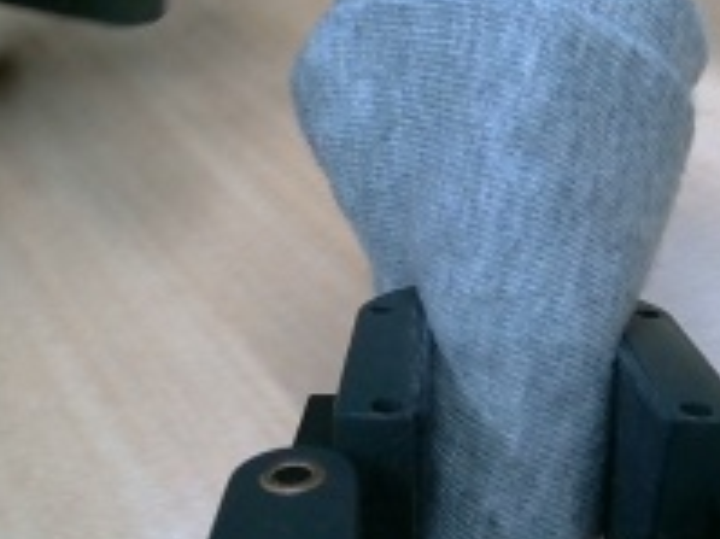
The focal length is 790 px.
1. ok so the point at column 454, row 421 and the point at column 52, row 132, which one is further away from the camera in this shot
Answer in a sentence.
Given the point at column 454, row 421 and the point at column 52, row 132, the farther one from the lens is the point at column 52, row 132.
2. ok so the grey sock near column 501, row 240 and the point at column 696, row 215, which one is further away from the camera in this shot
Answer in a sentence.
Given the grey sock near column 501, row 240 and the point at column 696, row 215, the farther one from the lens is the point at column 696, row 215.
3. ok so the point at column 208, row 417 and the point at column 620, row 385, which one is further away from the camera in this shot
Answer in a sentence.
Given the point at column 208, row 417 and the point at column 620, row 385, the farther one from the lens is the point at column 208, row 417.
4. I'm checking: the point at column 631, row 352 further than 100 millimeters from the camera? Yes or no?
No
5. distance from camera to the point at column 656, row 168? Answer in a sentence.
The z-distance from the camera to the point at column 656, row 168 is 83 millimeters.
